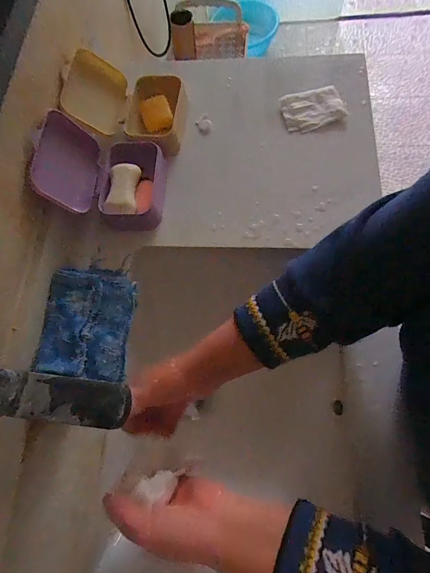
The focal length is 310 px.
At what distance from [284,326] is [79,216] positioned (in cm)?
32.2

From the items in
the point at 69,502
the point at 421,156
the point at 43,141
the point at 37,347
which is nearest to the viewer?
the point at 69,502

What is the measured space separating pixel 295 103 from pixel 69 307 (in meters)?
0.48

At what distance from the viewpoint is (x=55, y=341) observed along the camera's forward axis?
40.4 centimetres

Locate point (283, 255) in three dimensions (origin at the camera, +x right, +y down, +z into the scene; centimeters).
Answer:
(10.0, -4.4, 44.7)

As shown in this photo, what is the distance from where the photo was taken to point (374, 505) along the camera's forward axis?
0.899 ft

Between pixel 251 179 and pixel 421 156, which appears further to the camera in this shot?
pixel 421 156

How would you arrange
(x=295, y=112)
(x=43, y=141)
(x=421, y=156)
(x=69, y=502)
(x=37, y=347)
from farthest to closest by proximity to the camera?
(x=421, y=156) → (x=295, y=112) → (x=43, y=141) → (x=37, y=347) → (x=69, y=502)

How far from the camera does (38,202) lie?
0.41m

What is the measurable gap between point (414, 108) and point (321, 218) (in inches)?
64.02

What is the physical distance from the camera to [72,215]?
1.417 ft

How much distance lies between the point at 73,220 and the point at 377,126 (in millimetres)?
1646

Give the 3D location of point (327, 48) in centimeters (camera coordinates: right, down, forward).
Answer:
(62.7, -131.9, 177.2)

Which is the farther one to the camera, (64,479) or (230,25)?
(230,25)

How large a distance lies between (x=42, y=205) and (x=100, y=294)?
5.41 inches

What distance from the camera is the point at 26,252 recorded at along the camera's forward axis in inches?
16.30

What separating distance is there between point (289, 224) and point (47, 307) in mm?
359

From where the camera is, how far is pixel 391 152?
1.50 metres

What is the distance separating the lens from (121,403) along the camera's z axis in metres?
0.28

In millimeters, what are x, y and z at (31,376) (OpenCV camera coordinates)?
(-176, 87, 291)

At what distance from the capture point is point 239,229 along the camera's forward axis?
45.2 cm

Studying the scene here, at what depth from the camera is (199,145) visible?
20.20 inches
